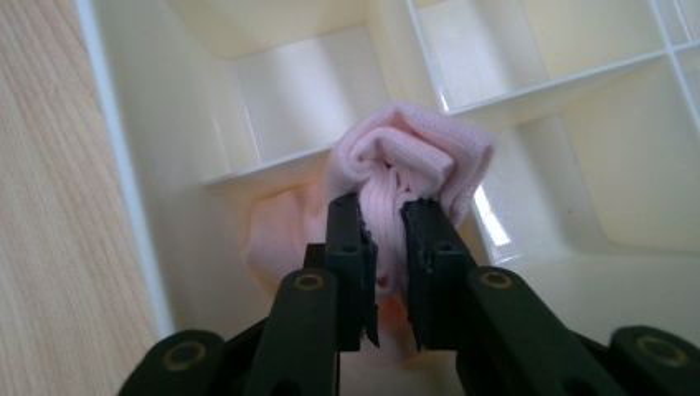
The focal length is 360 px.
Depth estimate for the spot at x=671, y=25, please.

0.144 m

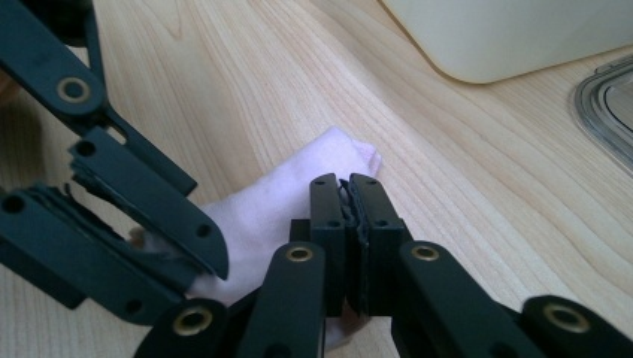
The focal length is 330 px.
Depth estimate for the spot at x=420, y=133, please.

0.158 m

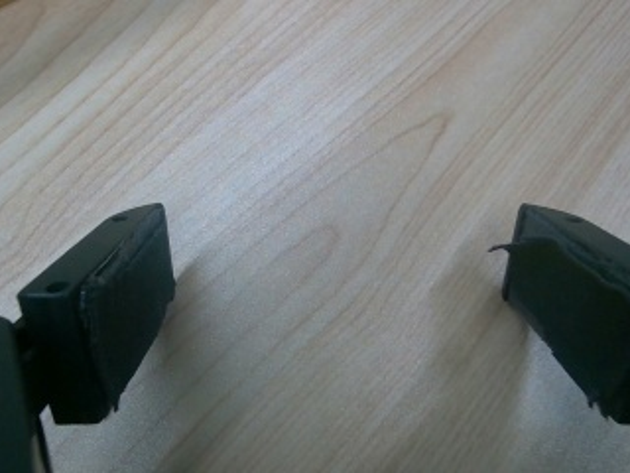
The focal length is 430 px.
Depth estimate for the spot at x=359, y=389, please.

0.092 m

